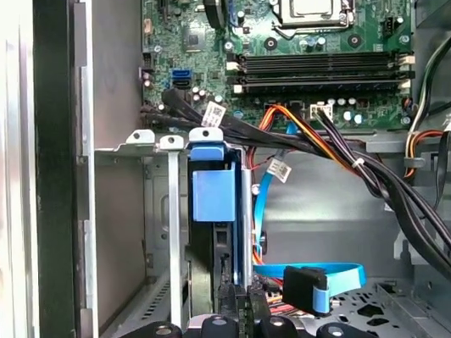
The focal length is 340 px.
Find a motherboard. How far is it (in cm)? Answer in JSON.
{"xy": [250, 36], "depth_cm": 30.9}
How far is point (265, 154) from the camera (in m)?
0.272
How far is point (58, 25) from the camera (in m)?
0.160
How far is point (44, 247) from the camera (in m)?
0.162
